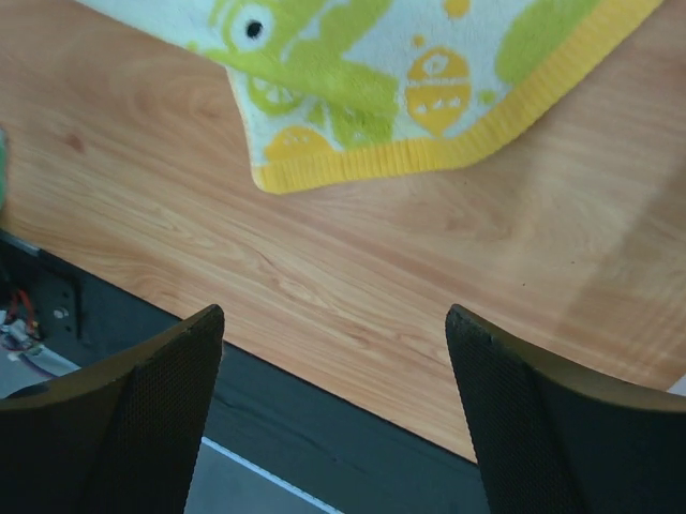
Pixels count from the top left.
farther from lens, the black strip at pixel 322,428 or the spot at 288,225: The black strip at pixel 322,428.
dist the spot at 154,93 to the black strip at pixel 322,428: 27 cm.
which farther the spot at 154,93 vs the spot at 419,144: The spot at 154,93.
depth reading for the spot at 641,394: 7 cm.
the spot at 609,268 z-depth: 21 cm.
